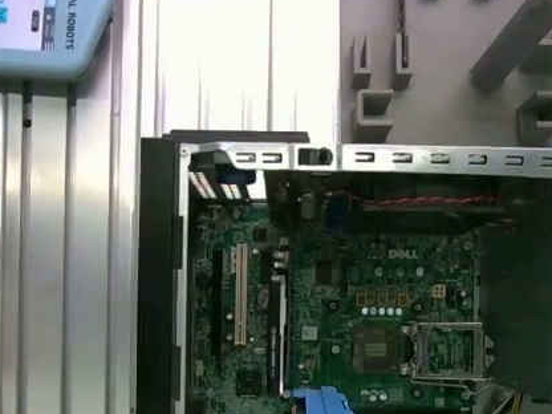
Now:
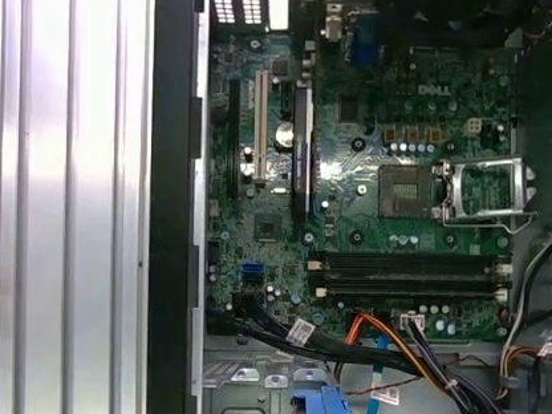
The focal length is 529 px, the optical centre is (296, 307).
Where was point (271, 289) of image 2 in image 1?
out of view
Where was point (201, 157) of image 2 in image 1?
[180, 399]
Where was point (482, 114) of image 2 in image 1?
[447, 277]
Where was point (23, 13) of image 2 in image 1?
[22, 177]
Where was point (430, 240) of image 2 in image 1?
[398, 394]
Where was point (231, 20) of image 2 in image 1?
[213, 196]
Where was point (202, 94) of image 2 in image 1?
[180, 344]
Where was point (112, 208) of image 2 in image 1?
[105, 364]
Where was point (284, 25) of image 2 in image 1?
[263, 196]
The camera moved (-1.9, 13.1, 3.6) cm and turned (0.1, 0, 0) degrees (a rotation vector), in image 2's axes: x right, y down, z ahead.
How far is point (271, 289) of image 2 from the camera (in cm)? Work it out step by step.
Match in image 1: out of view, so can't triangulate
Depth by eye: about 40.8 cm
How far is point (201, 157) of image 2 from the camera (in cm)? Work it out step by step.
Match in image 1: (180, 399)
Lens distortion: small
Corrected for the turn = (180, 399) rotated by (-0.1, 0, 0) degrees = (180, 400)
Disparity in y = 400 - 157 = 243 px
Pixels from centre = 400 - 307 = 93 px
Depth = (focal length * move down - pixels from centre * move ahead) / disparity = (529 * 13.1 - 93 * 3.6) / 243 = (6929.9 - 334.8) / 243 = 6595.1 / 243 = 27.1 cm
